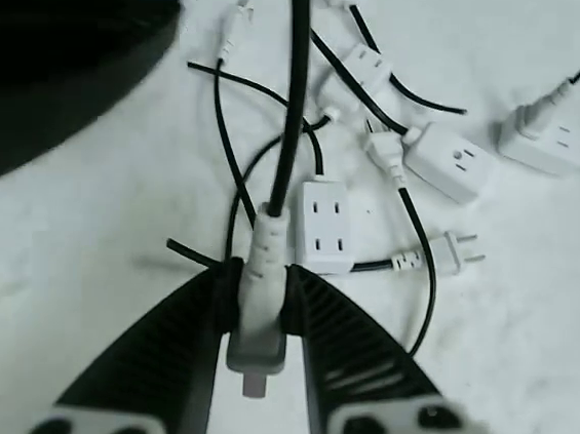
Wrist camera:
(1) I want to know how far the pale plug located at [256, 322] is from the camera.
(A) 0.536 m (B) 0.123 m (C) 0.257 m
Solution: B
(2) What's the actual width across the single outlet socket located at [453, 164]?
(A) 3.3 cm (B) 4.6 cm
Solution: B
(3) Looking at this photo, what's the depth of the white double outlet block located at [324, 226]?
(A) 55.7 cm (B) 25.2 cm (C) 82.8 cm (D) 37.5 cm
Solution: B
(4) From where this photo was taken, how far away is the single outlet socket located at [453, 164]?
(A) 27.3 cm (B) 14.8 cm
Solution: A
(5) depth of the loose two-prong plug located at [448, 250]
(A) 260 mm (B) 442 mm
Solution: A
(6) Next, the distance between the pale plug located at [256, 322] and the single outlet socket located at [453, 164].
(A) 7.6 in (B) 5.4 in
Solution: A
